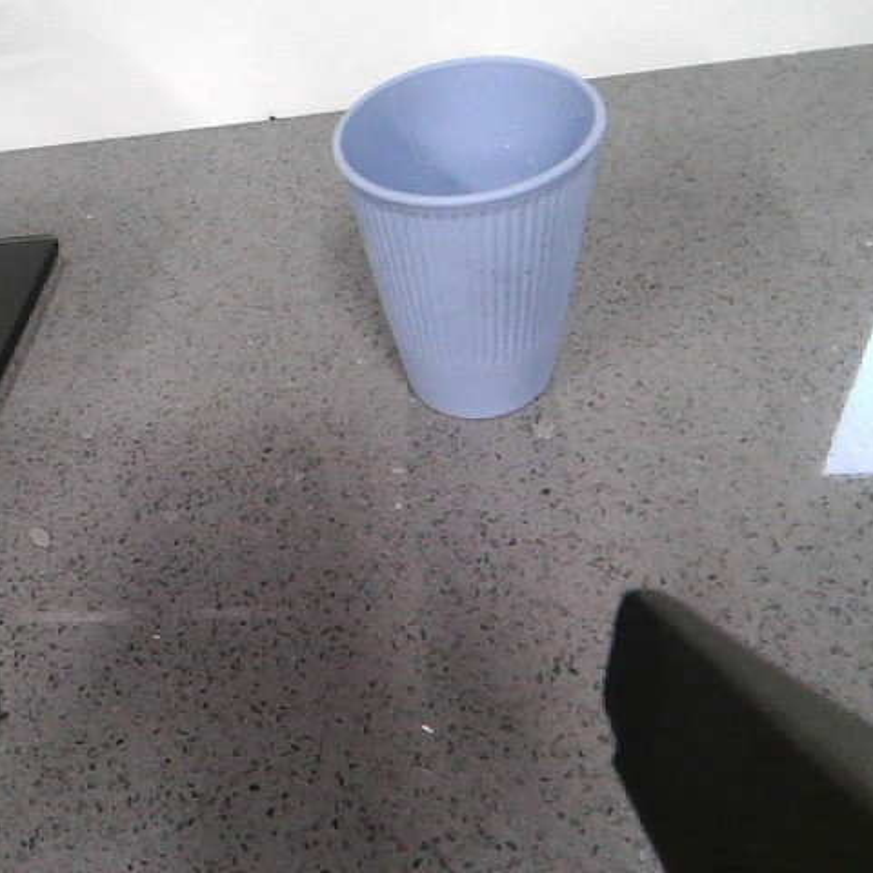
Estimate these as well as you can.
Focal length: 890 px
[INFO] longest side of the pale blue ribbed cup at 464,159: 11.7 cm
[INFO] the pale blue ribbed cup at 464,159 width: 7.1 cm
